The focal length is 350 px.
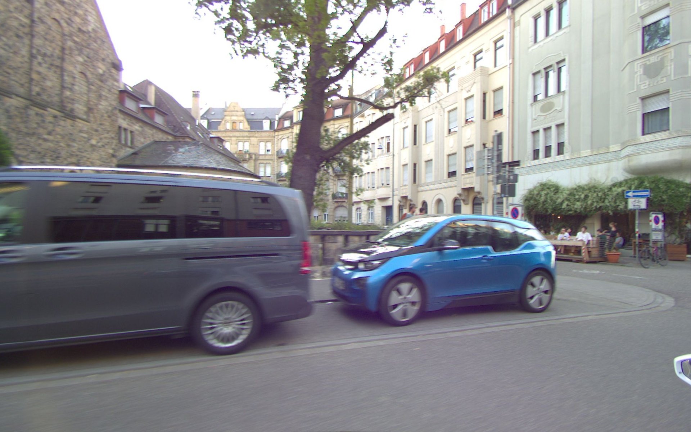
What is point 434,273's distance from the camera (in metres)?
5.20

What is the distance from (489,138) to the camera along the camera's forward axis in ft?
27.4

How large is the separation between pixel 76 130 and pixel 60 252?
68.7 feet

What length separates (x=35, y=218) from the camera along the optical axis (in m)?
3.26

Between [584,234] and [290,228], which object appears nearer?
[290,228]

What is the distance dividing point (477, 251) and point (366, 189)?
38987 mm

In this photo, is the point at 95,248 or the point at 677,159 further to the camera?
the point at 677,159

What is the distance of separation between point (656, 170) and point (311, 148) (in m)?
15.8

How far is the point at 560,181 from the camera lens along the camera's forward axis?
20.7 m

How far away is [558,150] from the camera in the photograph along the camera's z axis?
69.6 feet

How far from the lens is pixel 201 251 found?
12.0 feet

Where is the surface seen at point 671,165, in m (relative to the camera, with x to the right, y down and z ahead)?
(14.12, -2.23, 15.51)

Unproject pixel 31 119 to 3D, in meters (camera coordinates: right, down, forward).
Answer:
(-15.01, -4.53, 16.83)

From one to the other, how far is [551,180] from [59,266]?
74.7 feet

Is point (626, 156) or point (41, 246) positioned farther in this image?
point (626, 156)

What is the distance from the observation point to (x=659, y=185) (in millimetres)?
15340

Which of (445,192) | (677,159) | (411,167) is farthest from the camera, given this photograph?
(411,167)

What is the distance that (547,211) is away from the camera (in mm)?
20558

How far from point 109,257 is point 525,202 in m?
22.3

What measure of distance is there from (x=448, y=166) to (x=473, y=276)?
2652cm

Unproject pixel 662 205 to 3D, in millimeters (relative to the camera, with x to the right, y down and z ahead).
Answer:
(13627, -569, 15358)

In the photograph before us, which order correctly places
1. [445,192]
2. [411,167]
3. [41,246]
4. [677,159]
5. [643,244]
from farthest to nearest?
[411,167], [445,192], [643,244], [677,159], [41,246]

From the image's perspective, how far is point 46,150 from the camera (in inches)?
694
